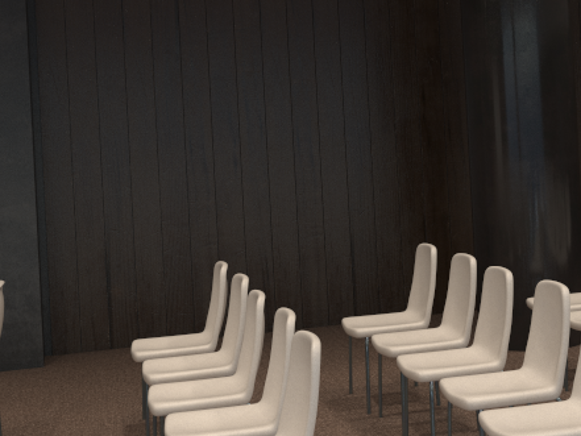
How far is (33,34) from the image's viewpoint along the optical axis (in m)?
8.90

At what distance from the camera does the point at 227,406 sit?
5335 millimetres

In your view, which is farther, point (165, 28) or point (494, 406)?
point (165, 28)

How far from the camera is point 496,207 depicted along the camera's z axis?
26.2ft

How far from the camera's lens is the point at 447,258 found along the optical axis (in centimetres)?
962

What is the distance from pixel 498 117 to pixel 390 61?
1.74 m

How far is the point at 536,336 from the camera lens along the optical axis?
17.6ft

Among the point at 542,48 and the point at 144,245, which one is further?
the point at 144,245

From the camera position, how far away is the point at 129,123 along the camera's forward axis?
9.07 m

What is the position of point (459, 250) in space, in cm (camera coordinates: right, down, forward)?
(141, 27, 964)

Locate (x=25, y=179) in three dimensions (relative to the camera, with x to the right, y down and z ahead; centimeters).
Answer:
(-189, -29, 857)

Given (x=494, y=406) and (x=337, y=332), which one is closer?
(x=494, y=406)

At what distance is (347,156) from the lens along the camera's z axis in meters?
9.41

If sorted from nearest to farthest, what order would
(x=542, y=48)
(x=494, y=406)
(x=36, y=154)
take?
(x=494, y=406) → (x=542, y=48) → (x=36, y=154)

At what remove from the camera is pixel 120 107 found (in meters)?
9.04

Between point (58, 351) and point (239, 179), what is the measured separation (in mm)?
1862

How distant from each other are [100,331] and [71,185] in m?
1.14

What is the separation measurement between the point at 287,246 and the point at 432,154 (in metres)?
1.42

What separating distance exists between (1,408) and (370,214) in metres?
3.34

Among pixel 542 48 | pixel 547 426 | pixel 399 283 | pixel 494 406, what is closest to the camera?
pixel 547 426

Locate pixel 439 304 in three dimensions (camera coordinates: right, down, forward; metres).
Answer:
(1.24, 0.72, 9.64)

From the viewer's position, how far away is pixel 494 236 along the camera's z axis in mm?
8021

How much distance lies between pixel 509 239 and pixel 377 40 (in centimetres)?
228
